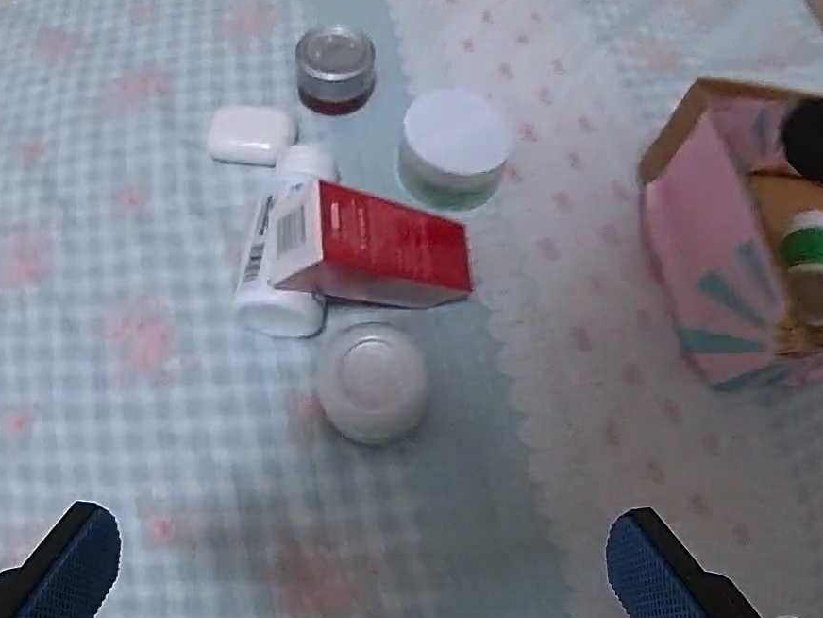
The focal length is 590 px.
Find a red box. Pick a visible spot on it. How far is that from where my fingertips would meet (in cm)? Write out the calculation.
Where the fingertips would meet: at (366, 506), depth: about 13.1 cm
Red box: at (342, 242), depth: about 27.6 cm
Forward = object depth - fingertip depth = 27.6 - 13.1 = 14.5 cm
Right of the fingertips: about -1.2 cm
Down from the fingertips: about -8.8 cm
Straight-line distance = sqrt(forward^2 + right^2 + down^2) = sqrt(14.5^2 + (-1.2)^2 + (-8.8)^2) = 17.0 cm
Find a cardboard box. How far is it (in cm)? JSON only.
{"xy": [724, 191], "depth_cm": 28.5}
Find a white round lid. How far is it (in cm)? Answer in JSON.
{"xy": [457, 130], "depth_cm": 35.0}
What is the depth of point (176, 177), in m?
0.36
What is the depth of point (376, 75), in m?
0.40
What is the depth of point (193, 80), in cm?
38.9
